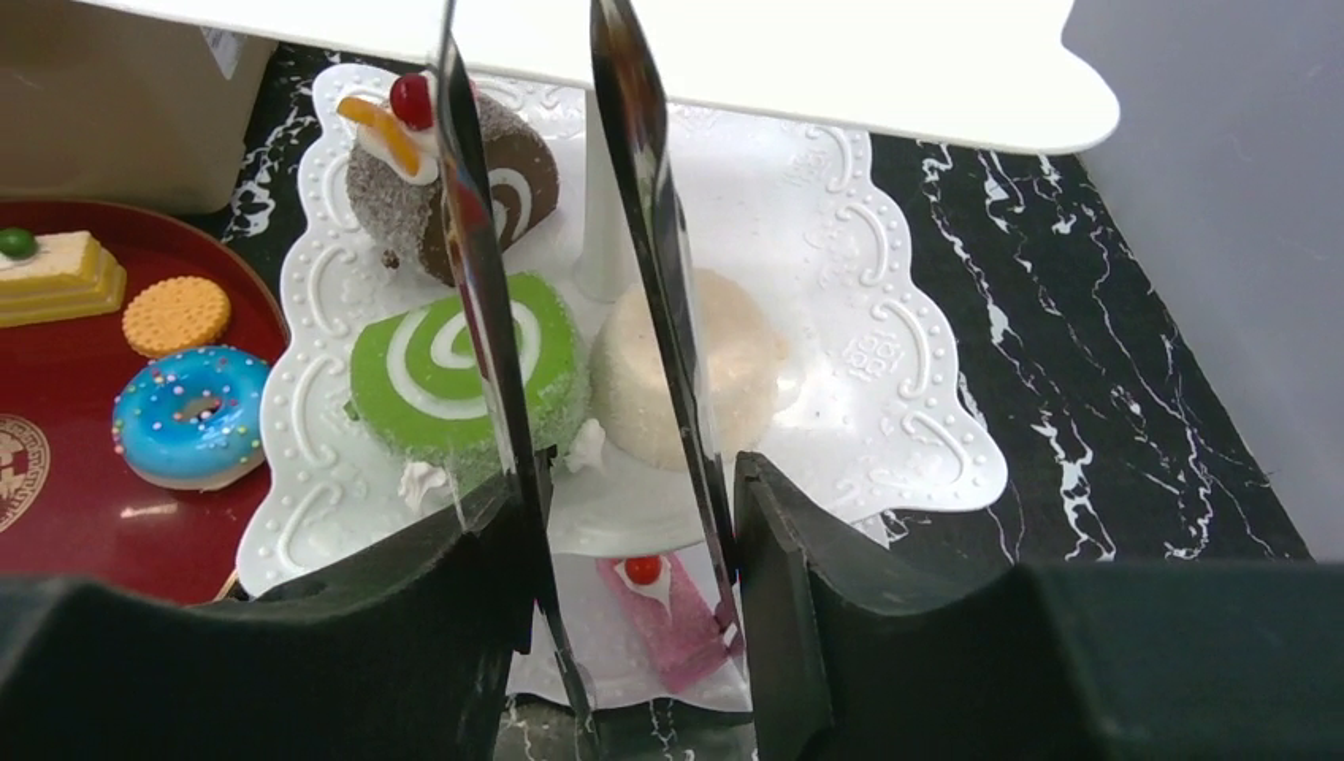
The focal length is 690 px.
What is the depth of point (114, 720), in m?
0.036
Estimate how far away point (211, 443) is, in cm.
29.1
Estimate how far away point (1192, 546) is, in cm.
33.5
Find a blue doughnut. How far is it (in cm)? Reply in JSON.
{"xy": [189, 403], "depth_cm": 30.3}
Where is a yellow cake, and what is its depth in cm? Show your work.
Position in the image: (67, 284)
Edge pixels: (54, 235), (65, 318)
Apparent size = √((65 − 54)² + (318 − 235)²) = 84 px
Actual size ≈ 4.1 cm
Depth = focal length × actual size / apparent size = 690 × 4.1 / 84 = 33.7 cm
